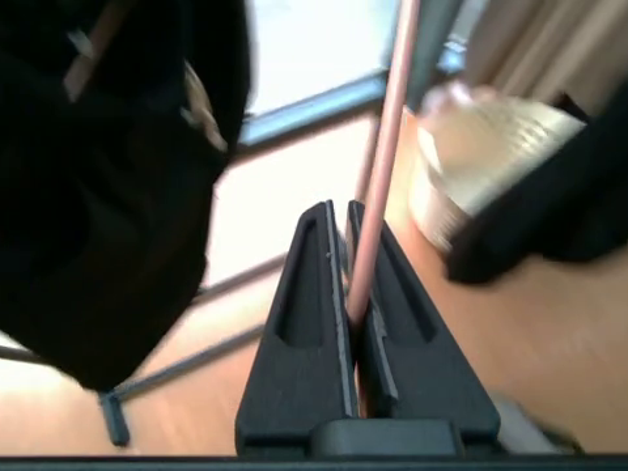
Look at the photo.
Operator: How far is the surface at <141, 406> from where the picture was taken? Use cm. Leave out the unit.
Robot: 112.3
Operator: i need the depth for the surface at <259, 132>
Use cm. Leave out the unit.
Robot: 138.0
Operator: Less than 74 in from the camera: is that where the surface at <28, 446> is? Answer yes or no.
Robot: yes
